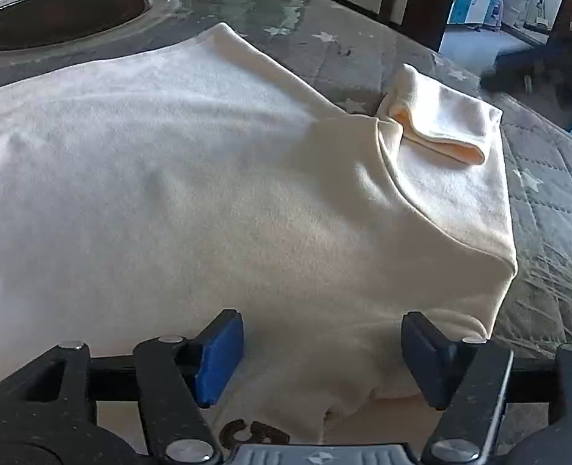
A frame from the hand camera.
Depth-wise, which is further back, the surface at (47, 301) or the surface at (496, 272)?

The surface at (496, 272) is deeper.

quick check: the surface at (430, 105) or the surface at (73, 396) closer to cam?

The surface at (73, 396) sits closer.

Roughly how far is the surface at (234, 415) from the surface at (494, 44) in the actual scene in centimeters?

Approximately 329.8 centimetres.

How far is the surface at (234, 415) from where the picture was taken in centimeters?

Looks like 14.3 centimetres.

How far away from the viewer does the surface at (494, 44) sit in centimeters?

About 275.3 centimetres from the camera.

